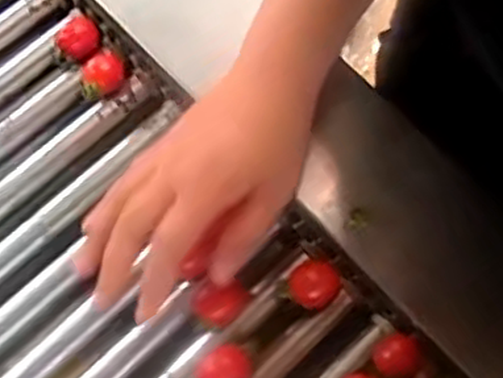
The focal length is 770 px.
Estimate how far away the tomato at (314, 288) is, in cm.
45.8
